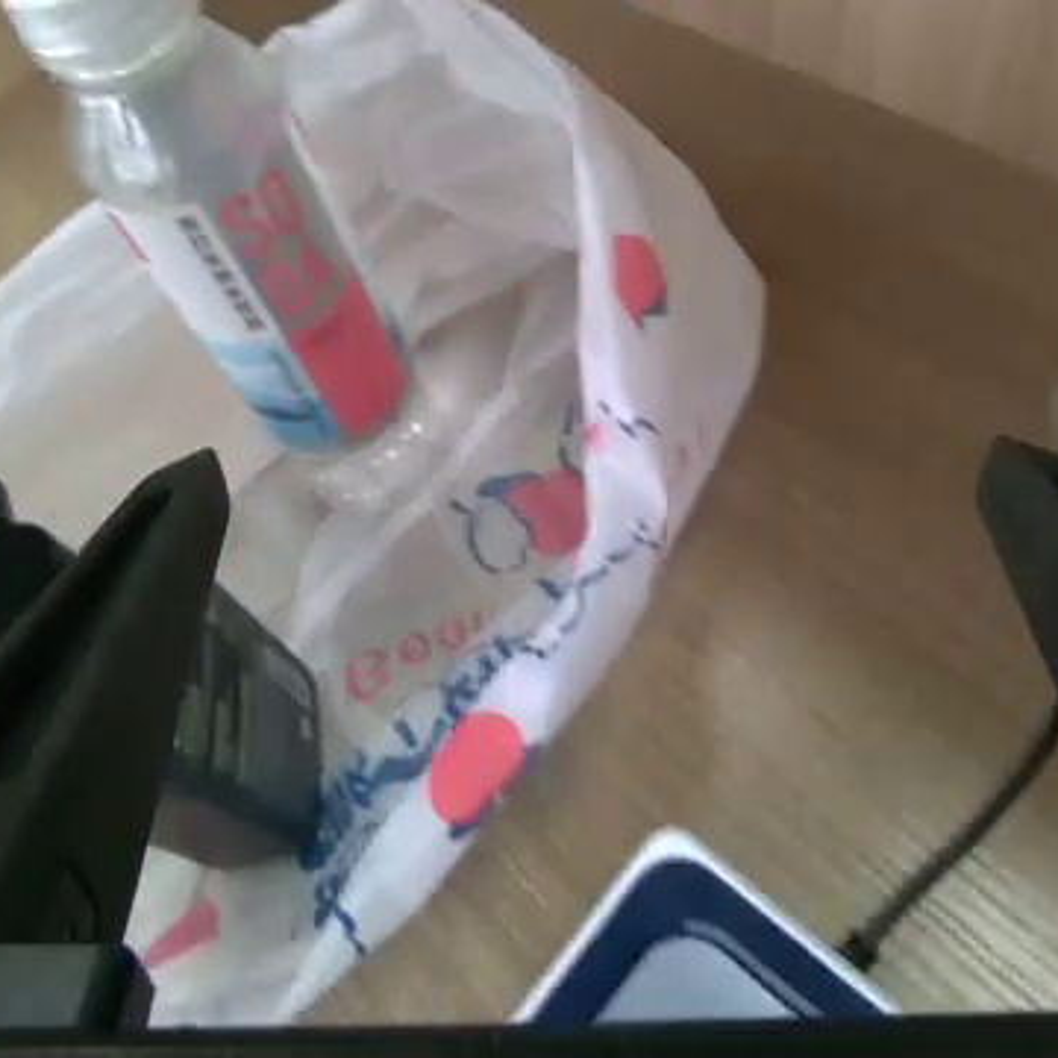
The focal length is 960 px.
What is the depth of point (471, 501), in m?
0.346
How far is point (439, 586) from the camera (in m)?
0.333
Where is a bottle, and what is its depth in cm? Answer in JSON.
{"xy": [183, 136], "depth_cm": 22.1}
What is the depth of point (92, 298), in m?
0.318
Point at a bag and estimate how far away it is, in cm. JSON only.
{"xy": [477, 163], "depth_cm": 30.5}
